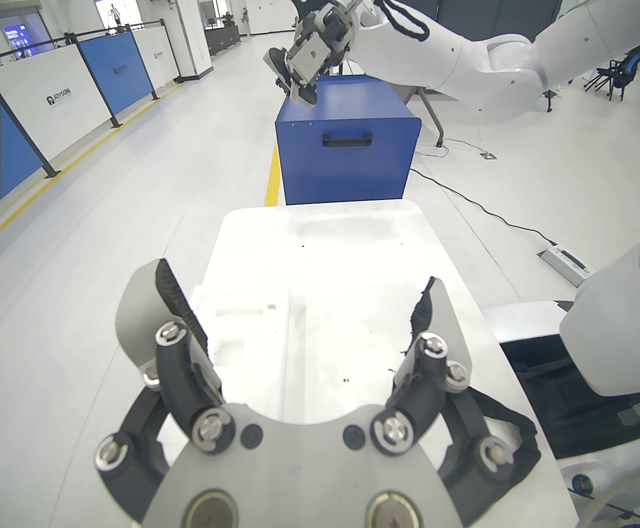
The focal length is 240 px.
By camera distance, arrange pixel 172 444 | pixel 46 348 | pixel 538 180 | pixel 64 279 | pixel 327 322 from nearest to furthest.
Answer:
pixel 172 444, pixel 327 322, pixel 46 348, pixel 64 279, pixel 538 180

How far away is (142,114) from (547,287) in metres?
5.205

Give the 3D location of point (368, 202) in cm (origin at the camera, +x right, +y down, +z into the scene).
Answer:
(19.5, -20.9, 74.8)

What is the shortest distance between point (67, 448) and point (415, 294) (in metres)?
1.414

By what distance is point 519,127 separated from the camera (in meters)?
2.658

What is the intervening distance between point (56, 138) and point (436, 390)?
4.091 m

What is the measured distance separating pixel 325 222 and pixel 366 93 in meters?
0.539

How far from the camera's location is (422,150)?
91.79 inches

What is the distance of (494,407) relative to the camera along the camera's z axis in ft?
1.127

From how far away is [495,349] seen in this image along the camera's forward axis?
0.420 metres

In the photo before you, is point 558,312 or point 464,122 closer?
point 558,312

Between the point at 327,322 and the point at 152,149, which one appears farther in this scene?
the point at 152,149

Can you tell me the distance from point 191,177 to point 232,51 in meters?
5.959

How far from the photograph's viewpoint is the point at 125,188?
2.105 meters

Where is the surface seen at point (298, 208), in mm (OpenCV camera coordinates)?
(-24, -187, 744)

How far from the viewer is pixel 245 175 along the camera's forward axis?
2126 mm

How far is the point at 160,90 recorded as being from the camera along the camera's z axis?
450.9 centimetres

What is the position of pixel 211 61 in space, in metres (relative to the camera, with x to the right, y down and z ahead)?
(-2.326, -5.099, 5.580)

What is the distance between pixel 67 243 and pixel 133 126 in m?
2.545

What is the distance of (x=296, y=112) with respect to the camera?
0.717 m

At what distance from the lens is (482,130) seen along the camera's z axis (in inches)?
103.33

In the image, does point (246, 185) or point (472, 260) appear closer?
point (472, 260)

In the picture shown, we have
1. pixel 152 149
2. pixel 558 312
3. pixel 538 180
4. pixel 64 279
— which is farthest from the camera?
pixel 152 149
